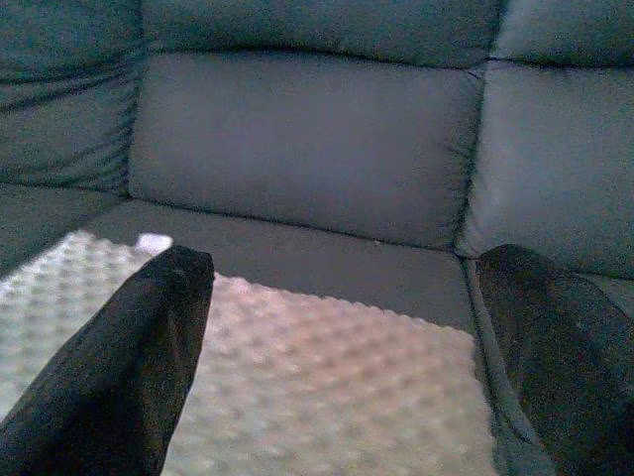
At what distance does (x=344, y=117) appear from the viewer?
58.3cm

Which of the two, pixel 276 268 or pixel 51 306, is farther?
pixel 276 268

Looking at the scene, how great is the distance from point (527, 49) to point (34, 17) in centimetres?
72.3

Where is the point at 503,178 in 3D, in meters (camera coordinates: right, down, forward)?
(0.260, -0.077, 0.556)

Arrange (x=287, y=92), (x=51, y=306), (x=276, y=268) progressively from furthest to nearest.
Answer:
1. (x=287, y=92)
2. (x=276, y=268)
3. (x=51, y=306)

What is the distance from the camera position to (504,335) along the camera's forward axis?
9.0 centimetres

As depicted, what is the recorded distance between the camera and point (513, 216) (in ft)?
1.813

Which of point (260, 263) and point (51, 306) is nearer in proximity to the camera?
point (51, 306)

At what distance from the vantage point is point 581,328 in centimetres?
6.5

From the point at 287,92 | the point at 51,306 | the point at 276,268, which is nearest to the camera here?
the point at 51,306

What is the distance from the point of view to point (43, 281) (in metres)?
0.340

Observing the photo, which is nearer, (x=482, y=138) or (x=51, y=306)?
(x=51, y=306)

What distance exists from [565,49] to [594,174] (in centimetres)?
17.4

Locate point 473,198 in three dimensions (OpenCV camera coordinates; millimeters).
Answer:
(225, -50, 577)

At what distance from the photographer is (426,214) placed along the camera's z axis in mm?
583

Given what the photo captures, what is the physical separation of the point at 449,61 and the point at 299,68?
0.219 meters

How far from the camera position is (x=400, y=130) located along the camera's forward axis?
0.577 m

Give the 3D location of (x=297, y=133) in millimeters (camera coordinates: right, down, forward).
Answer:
(-29, -147, 589)

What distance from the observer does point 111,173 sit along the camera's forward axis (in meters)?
0.670

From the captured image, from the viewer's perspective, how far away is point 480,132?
573 millimetres

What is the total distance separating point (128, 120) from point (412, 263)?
0.519m

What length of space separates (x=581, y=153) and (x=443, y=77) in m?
0.212

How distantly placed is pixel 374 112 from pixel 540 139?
0.228m
